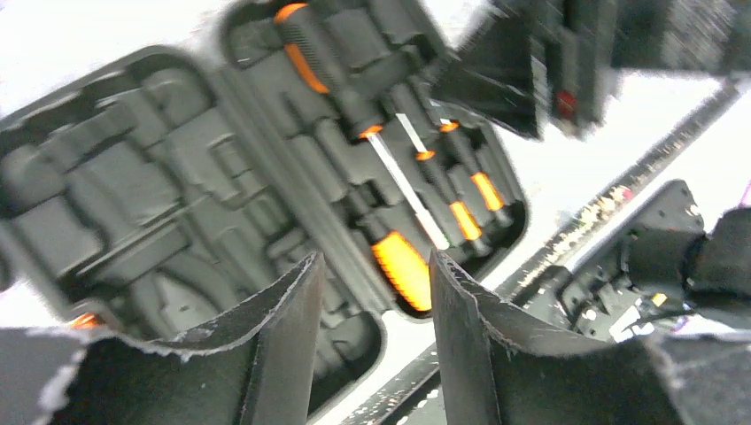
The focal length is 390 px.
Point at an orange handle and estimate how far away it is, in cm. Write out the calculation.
Location: (399, 260)
Opposite edges: (392, 284), (423, 261)
Span in pixels = sqrt((423 - 392)^2 + (284 - 261)^2) = 39 px
True span: about 2.9 cm
Depth = focal length * true span / span in pixels = 390 * 2.9 / 39 = 29.0 cm
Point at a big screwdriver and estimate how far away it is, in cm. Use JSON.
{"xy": [308, 43], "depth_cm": 25.3}
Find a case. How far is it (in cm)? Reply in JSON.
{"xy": [183, 170], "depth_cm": 23.6}
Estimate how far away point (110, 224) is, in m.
0.23
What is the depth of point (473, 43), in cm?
18.9
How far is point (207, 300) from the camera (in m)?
0.25
